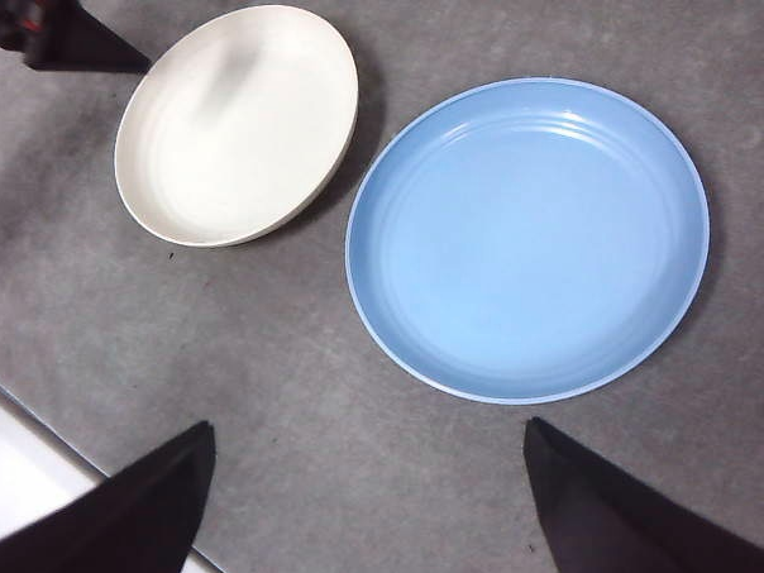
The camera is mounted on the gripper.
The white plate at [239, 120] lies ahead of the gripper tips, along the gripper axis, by 0.361 meters.
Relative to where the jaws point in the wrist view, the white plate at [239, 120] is 0.043 meters up.
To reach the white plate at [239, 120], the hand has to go left.
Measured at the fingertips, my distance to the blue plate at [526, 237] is 0.251 meters.
